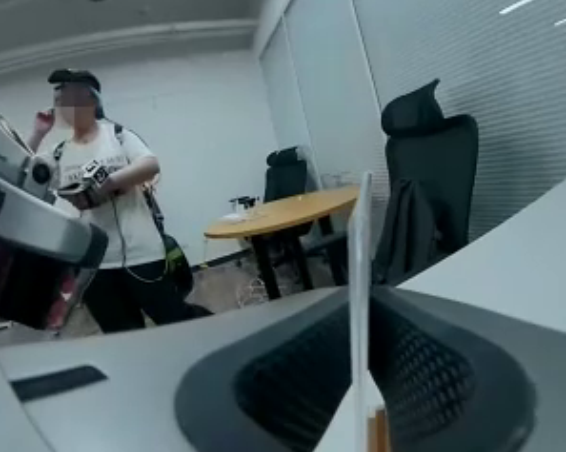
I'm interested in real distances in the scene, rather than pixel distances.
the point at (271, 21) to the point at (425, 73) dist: 88.7 inches
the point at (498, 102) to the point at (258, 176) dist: 125.2 inches
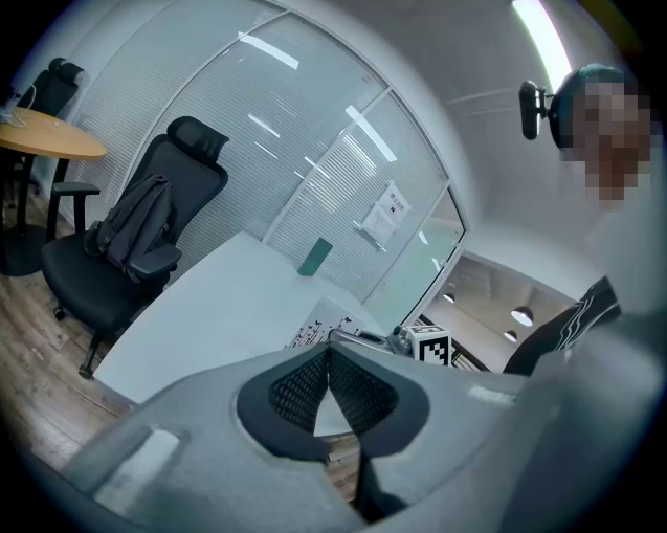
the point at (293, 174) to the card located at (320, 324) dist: 39.1 inches
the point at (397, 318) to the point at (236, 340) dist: 79.4 inches
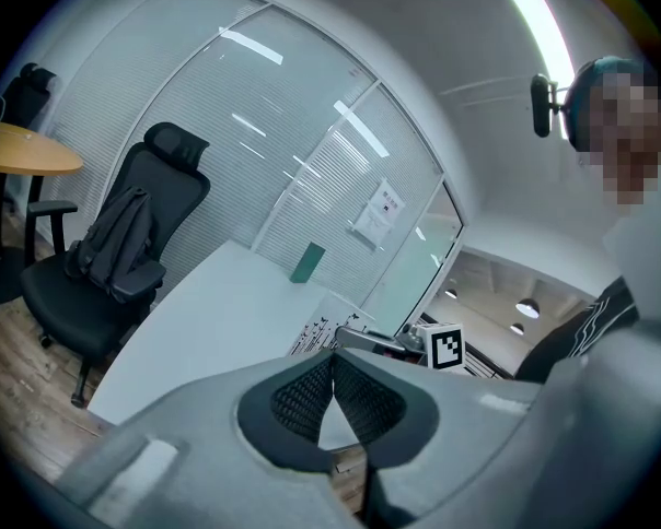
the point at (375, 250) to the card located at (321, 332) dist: 48.3 inches
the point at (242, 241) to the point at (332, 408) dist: 39.1 inches
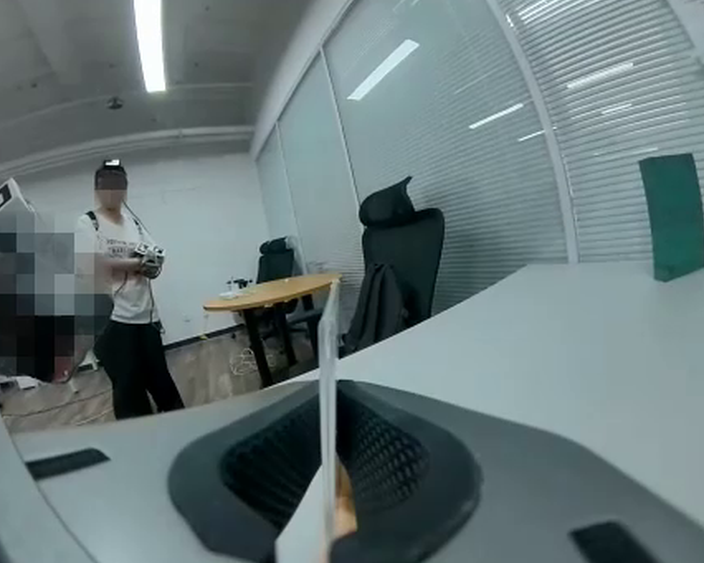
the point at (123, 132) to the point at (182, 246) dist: 78.4 inches
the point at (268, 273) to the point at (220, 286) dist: 34.0 inches
